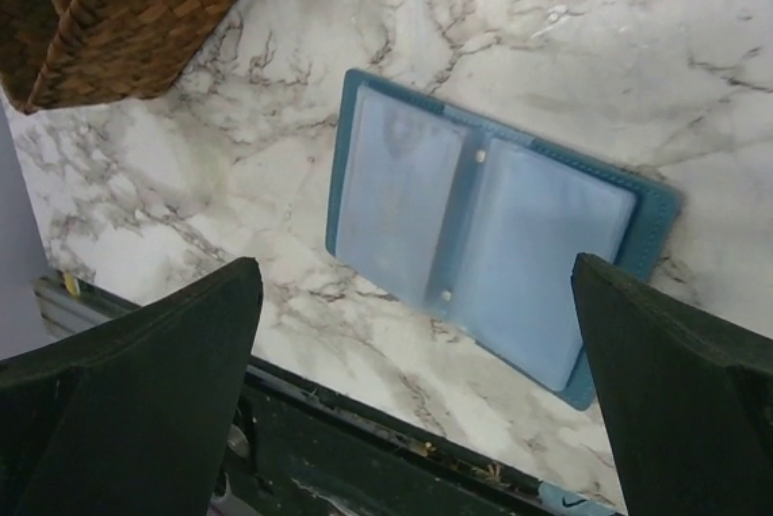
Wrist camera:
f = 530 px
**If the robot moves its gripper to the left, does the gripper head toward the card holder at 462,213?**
no

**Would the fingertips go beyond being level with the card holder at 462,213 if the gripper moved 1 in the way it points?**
no

